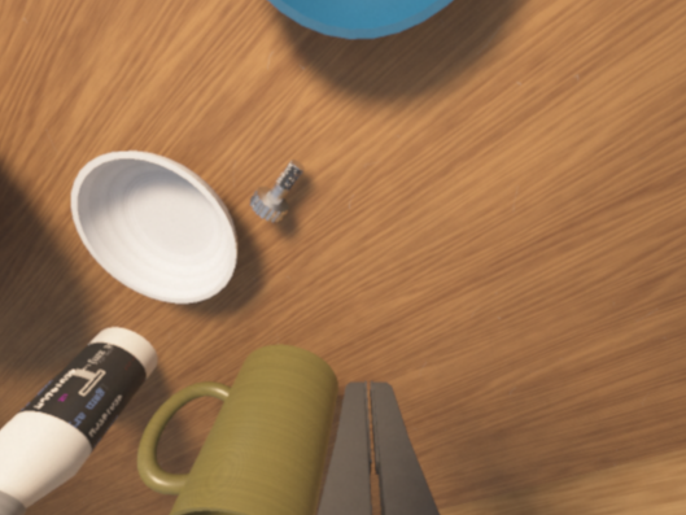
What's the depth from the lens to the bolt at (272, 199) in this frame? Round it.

19 centimetres, roughly.

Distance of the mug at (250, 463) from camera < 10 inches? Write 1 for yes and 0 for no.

1

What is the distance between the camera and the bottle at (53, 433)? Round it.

Around 21 centimetres.

